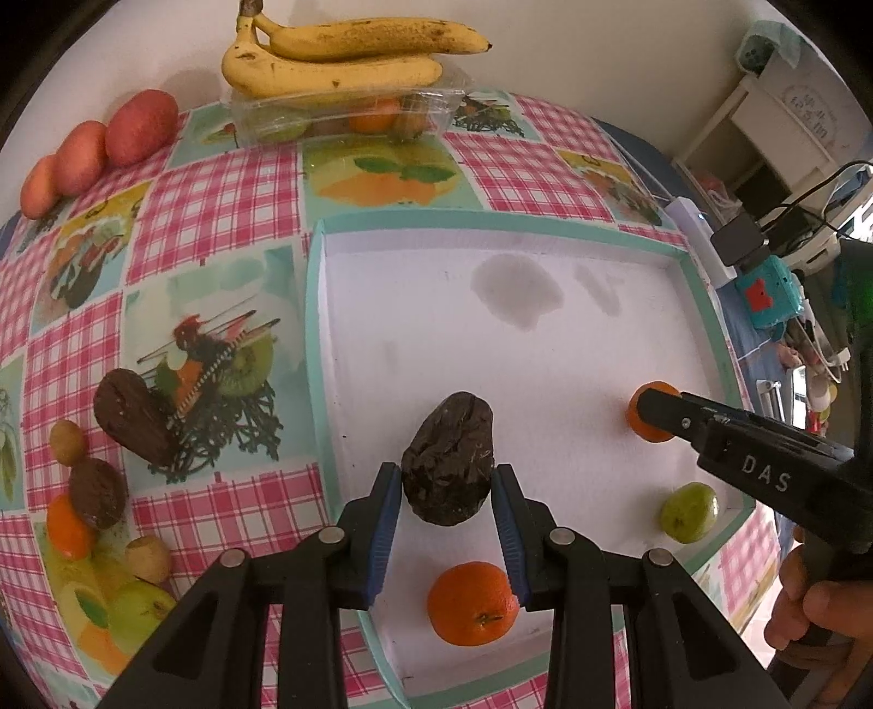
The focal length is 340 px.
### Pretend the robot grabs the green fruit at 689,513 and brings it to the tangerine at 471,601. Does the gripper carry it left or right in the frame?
left

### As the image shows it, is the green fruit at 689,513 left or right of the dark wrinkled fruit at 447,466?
right

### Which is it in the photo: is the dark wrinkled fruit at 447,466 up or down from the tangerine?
up

